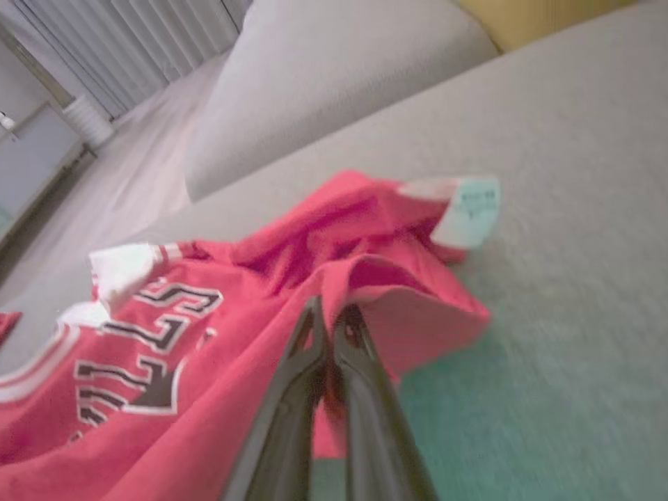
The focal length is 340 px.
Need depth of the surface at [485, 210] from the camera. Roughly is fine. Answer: About 6 in from the camera.
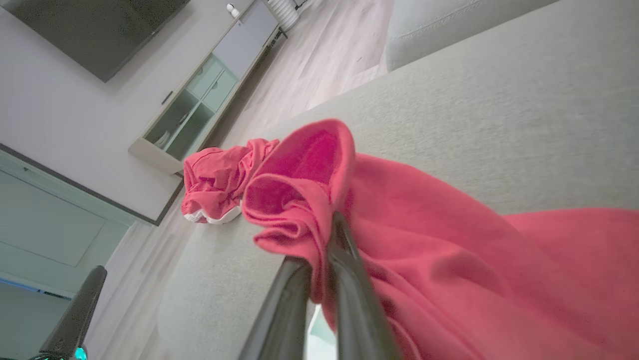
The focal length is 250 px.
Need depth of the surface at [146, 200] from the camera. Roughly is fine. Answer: About 79 in from the camera.
